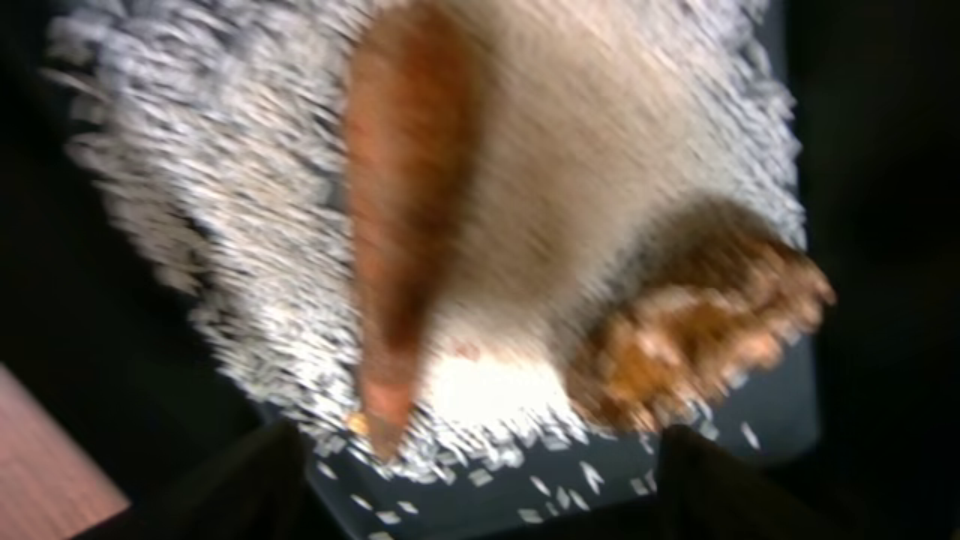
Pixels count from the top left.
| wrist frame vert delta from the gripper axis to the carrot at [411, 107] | 60 millimetres up |
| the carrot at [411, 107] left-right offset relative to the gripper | 12 millimetres to the left |
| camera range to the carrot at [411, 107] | 90 millimetres |
